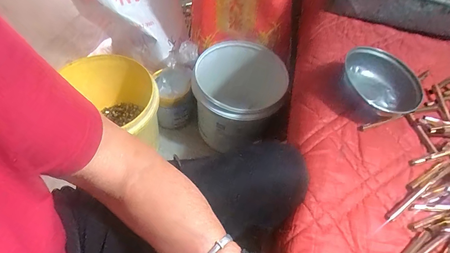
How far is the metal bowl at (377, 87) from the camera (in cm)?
46.2
